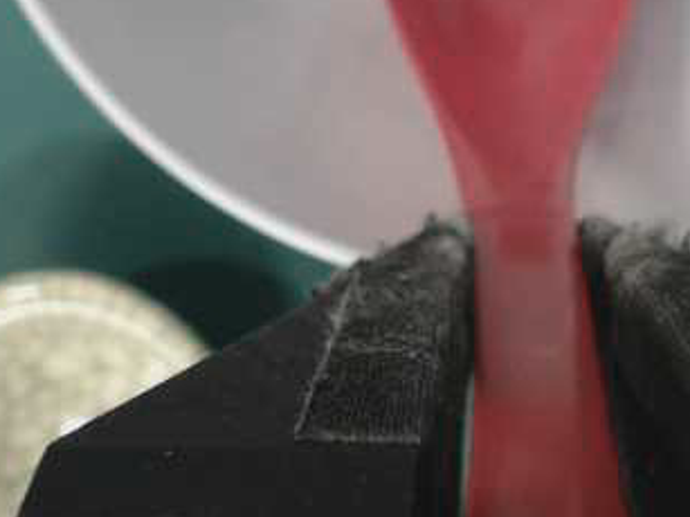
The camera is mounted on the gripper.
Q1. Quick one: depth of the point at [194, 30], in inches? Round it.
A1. 8 in

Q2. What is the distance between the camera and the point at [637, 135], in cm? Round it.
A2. 21 cm

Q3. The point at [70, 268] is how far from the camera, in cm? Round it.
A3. 28 cm

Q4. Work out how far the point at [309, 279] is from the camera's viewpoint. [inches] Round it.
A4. 11 in

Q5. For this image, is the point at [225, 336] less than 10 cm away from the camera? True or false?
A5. false

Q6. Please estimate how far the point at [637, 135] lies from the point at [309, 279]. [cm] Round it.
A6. 8 cm

